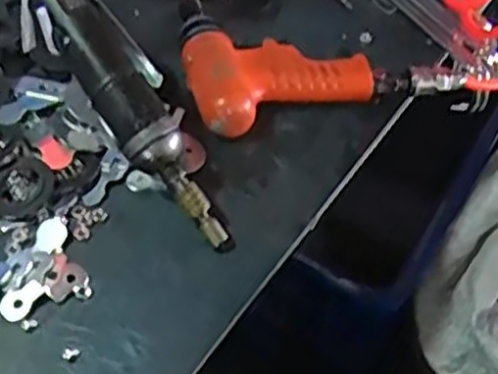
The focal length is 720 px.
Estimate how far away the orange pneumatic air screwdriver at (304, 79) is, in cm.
57.6
